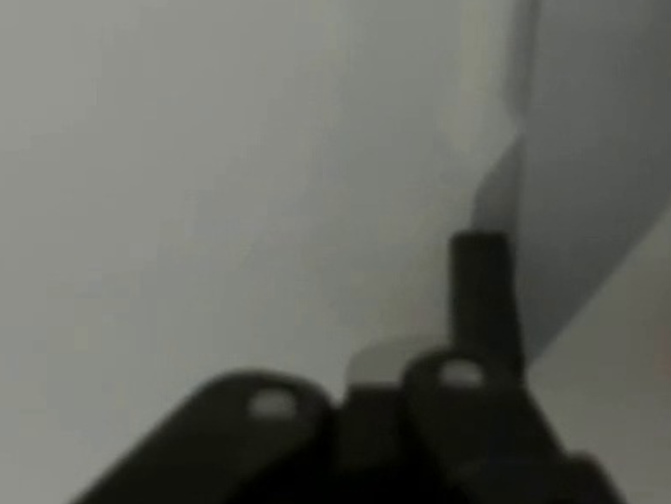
Operator: How far away does the spot at column 547, row 480 sit from the point where this was shot? Use a full sentence.
Robot: From the viewpoint of this photo, the spot at column 547, row 480 is 10.2 cm away.
Operator: The spot at column 76, row 470 to the spot at column 138, row 159, how far? Use a full sentence.
Robot: As the crow flies, the spot at column 76, row 470 to the spot at column 138, row 159 is 4.4 cm.
Operator: How far away does the spot at column 45, row 315 sit from the point where this was shot? Use a full sentence.
Robot: The picture puts the spot at column 45, row 315 at a depth of 17.2 cm.
